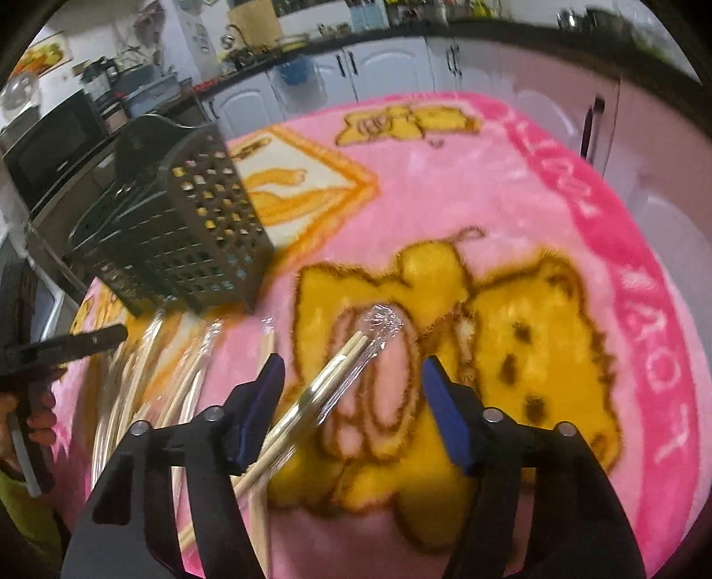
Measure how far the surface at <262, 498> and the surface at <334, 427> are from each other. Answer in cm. approx. 5.9 cm
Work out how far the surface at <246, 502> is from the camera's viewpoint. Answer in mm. approx. 111 mm
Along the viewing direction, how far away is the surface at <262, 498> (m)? approx. 0.109 m
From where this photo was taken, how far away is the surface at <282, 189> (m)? approx. 0.291 m
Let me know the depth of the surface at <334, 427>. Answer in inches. approx. 5.2 in
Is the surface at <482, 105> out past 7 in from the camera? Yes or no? yes
